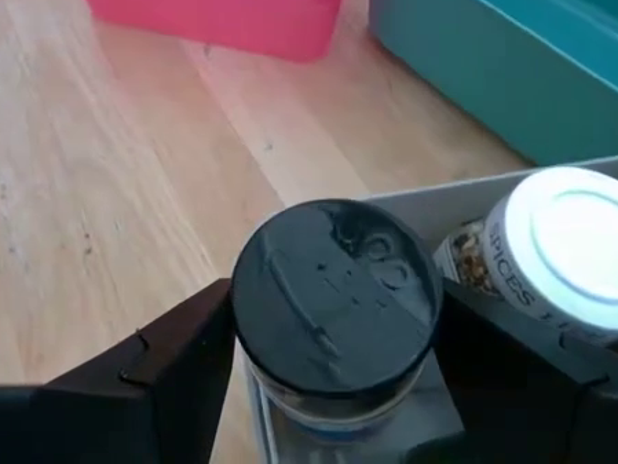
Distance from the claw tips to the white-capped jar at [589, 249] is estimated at 64 millimeters.
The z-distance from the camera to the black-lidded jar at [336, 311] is 87 millimeters.
